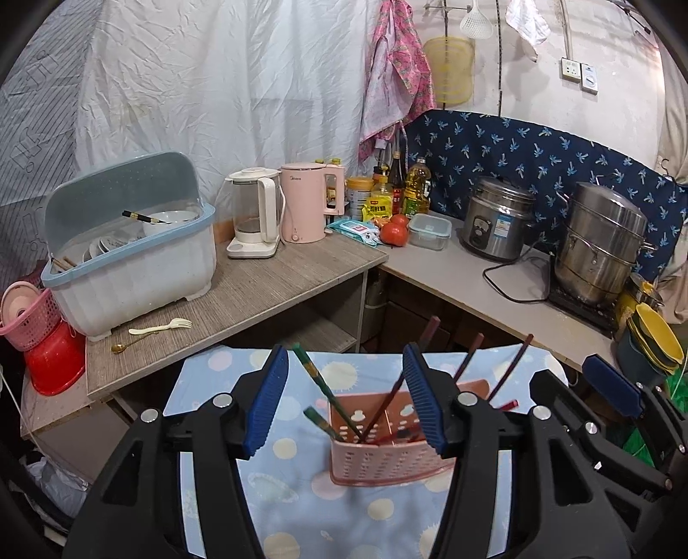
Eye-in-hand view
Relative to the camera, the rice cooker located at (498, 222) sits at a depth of seventy-three centimetres.
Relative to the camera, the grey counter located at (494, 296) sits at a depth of sixty-three centimetres.
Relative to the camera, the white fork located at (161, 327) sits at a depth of forty-two centimetres.
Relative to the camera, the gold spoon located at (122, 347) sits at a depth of thirty-six centimetres.
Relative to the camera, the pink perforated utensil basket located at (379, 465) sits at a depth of twenty-four centimetres.
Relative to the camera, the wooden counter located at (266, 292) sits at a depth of fifty-six centimetres.
